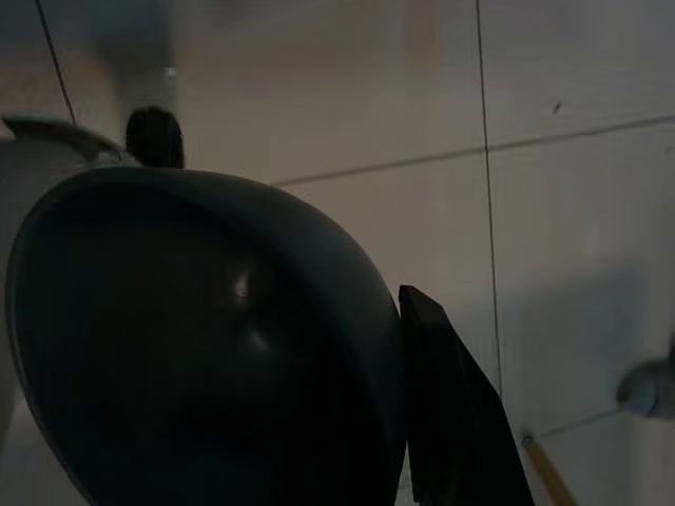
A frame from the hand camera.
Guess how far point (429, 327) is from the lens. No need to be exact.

8 cm.

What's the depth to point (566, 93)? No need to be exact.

64 cm.

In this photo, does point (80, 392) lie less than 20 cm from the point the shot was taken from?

Yes.

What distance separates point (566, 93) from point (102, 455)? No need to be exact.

72 cm.

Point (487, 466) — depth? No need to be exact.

6 cm.

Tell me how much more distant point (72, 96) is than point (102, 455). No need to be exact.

39 cm.

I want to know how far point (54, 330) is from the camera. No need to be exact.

11 cm.

